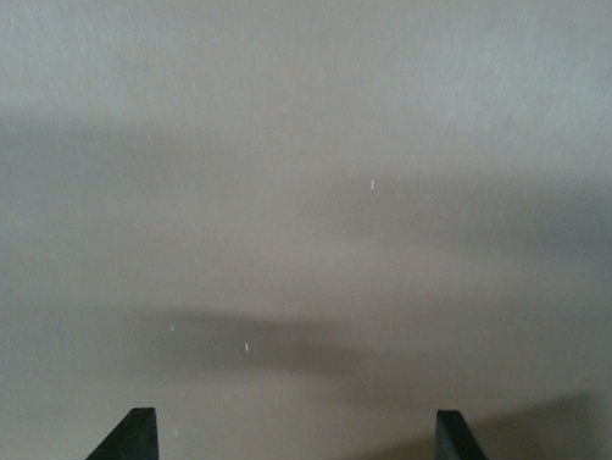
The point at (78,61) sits 193mm from the camera.
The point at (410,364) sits 226mm from the camera.
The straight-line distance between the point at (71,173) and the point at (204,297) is 76mm.
